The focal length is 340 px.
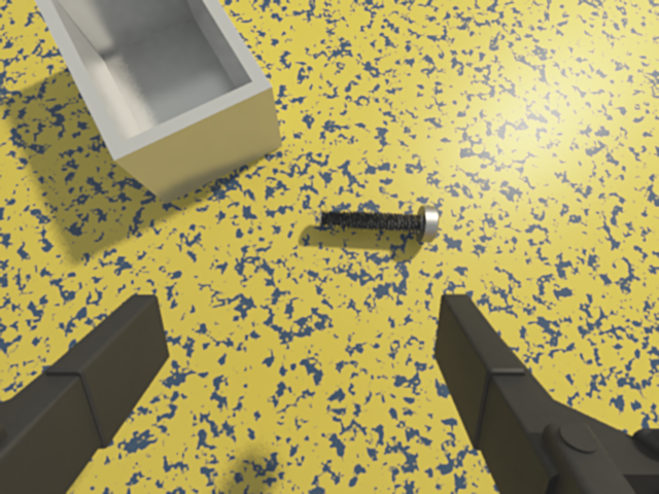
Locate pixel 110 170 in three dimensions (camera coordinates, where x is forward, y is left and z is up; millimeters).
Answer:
(188, 119, 42)

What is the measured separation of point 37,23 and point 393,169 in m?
0.230

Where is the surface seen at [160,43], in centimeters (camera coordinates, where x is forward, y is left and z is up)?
(20.4, 10.0, 12.0)

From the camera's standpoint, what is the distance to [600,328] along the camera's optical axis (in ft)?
0.588

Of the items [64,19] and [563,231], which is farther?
[563,231]

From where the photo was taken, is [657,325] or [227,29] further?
[657,325]

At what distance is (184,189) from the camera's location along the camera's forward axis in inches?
7.16

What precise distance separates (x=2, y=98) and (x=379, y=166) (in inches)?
8.51

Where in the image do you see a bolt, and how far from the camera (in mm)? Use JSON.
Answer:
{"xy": [387, 221], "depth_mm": 173}

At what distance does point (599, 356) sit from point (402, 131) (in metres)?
0.158

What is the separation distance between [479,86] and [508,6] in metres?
0.066

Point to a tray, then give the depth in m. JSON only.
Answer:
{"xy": [166, 85], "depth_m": 0.197}

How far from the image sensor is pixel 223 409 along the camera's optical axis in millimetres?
163

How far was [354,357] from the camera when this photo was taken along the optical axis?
0.171 metres

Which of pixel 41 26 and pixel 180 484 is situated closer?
pixel 180 484

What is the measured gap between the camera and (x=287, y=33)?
0.698 feet

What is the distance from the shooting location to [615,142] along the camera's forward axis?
205mm

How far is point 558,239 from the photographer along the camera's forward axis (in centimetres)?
19.0

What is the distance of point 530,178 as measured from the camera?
0.648 feet
